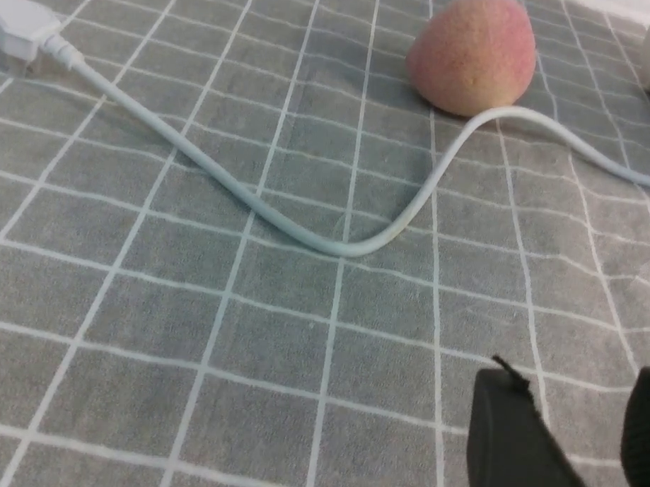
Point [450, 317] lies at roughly 29.3 centimeters from the camera.
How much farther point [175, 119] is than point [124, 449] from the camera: 13.5 centimeters.
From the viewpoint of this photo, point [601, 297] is 34.1 centimeters away.
